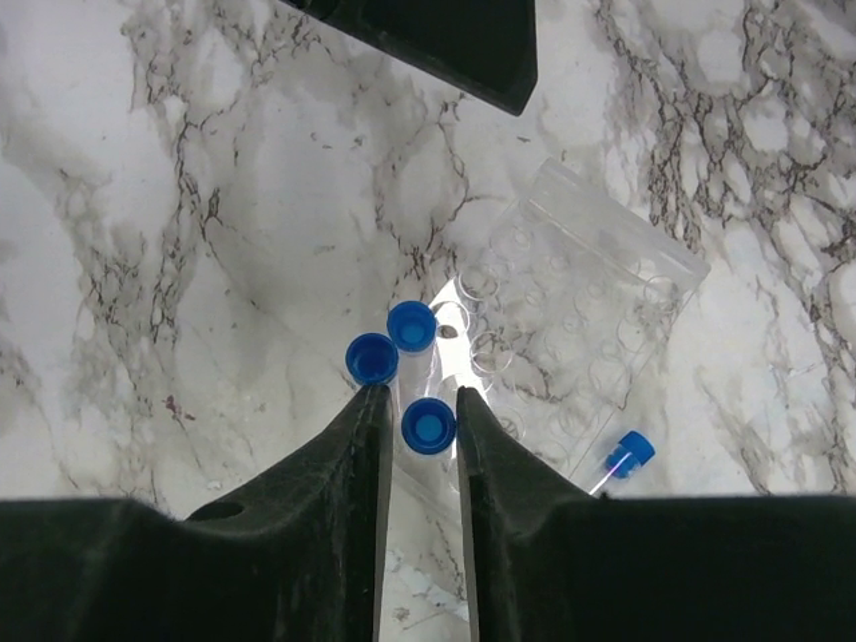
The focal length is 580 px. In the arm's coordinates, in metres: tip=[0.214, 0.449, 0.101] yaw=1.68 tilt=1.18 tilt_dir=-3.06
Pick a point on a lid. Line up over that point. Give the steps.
Lid: at (371, 353)
Spot straight below the gripper: (422, 398)
Offset right in the image ≈ -0.013 m
Offset up in the image ≈ 0.009 m
Image right, in the arm's axes = (cos(yaw), sin(yaw)) = (cos(1.68), sin(1.68)) = (-0.109, 0.994)
Image up, in the arm's axes = (-sin(yaw), cos(yaw)) = (-0.994, -0.109)
Move = offset right · image right + offset up · image up = -0.013 · (-0.109, 0.994) + 0.009 · (-0.994, -0.109) = (-0.008, -0.014) m
Target = tip + move = (0.214, 0.449) + (-0.008, -0.014) = (0.206, 0.435) m
Distance to move = √((-0.008)² + (-0.014)²) = 0.016 m
Lined up before the move (within 0.02 m)? 0.016 < 0.02, so yes
